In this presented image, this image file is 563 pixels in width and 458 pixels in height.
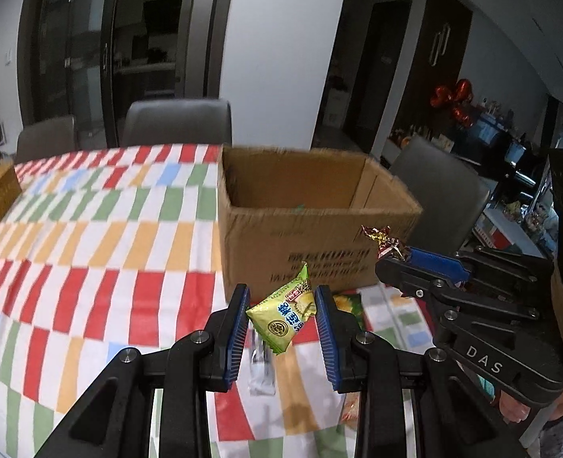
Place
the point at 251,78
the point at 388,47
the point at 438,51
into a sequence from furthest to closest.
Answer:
the point at 388,47, the point at 438,51, the point at 251,78

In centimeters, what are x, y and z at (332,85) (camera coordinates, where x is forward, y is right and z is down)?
(315.4, 75.9, -213.3)

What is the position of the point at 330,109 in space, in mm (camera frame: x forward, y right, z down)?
(3214, 711, -1737)

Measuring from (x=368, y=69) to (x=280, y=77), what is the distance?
2284 millimetres

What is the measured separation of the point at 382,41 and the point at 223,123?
2.912 meters

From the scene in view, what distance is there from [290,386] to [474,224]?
66.9 centimetres

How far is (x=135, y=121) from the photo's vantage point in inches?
25.27

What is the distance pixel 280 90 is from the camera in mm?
1233

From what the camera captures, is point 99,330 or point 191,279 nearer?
point 99,330

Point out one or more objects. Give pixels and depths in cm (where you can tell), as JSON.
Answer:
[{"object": "green snack packet", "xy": [283, 320], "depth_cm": 10.3}, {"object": "checked cloth", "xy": [85, 246], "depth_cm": 31.7}, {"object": "candy", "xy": [385, 242]}, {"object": "open cardboard box", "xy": [305, 246], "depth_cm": 24.8}]

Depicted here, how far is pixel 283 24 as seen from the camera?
3.157ft

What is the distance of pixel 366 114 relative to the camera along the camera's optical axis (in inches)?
110.09

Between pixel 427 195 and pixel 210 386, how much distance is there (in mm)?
819

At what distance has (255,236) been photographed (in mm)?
224

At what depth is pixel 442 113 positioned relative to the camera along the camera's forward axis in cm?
200.2

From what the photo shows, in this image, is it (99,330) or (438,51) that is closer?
(99,330)

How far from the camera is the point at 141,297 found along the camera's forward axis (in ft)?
0.918

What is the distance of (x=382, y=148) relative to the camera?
2.457 metres
